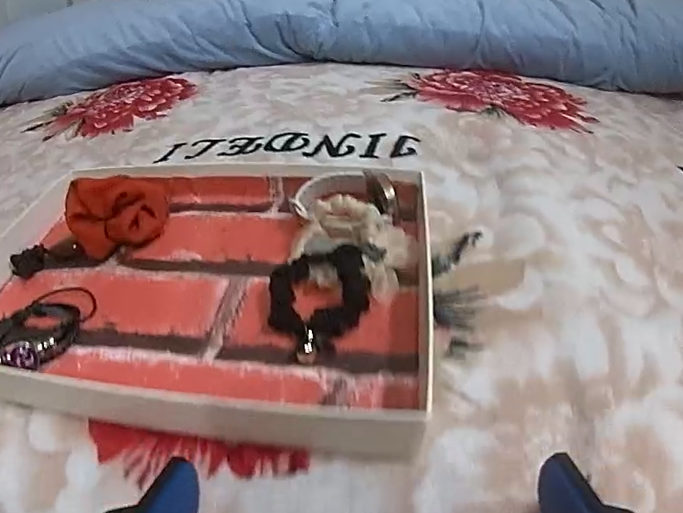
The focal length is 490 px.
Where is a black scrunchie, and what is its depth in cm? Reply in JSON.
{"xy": [331, 322], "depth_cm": 27.9}
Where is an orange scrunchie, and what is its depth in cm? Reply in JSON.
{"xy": [113, 210], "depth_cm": 31.9}
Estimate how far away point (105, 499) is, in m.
0.203
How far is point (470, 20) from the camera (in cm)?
68.6
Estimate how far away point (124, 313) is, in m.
0.296
